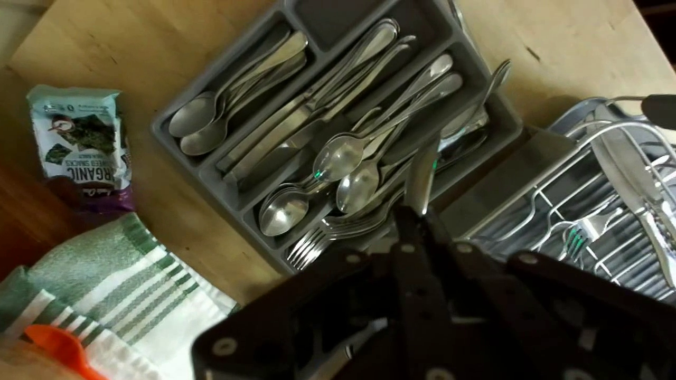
Prompt: How distant is pixel (435, 196) from pixel (91, 176)?
A. 256 mm
B. 378 mm
C. 173 mm
Response: B. 378 mm

Prompt: the depth at pixel (638, 72)?
A. 423 mm
B. 701 mm
Response: A. 423 mm

Prompt: Distance from camera to pixel (273, 69) minus distance to pixel (495, 205): what is it?
A. 115 mm
B. 58 mm
Response: B. 58 mm

Prompt: Compute the depth of pixel (435, 196) in camera coordinates.
A. 872 mm
B. 210 mm
C. 428 mm
D. 103 mm
Response: C. 428 mm

